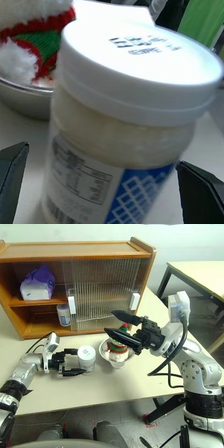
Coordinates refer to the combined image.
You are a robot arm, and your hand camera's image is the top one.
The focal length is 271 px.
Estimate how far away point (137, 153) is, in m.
0.095
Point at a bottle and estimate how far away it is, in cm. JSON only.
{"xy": [120, 132], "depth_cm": 9.1}
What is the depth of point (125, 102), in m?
0.084
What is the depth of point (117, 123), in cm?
9.0
